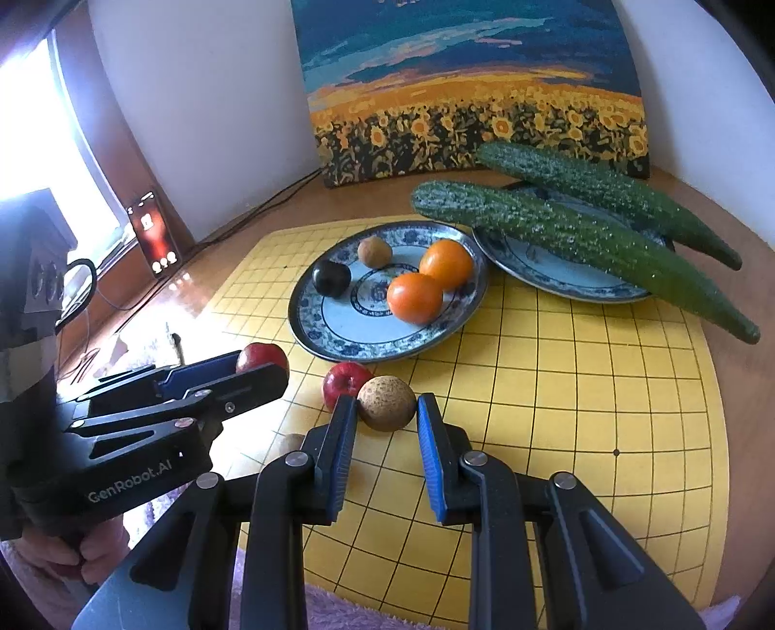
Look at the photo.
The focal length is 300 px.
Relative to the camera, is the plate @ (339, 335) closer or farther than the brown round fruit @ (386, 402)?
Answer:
farther
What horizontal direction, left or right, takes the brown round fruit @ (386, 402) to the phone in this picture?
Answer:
left
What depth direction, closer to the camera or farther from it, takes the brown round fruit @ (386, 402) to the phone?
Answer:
farther
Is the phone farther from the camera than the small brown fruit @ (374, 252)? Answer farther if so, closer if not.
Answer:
farther
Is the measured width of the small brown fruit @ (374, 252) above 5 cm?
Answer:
No.
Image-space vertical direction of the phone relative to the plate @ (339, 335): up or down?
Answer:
up
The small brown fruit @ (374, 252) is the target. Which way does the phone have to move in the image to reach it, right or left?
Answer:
right
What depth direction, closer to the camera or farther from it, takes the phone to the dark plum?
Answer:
closer
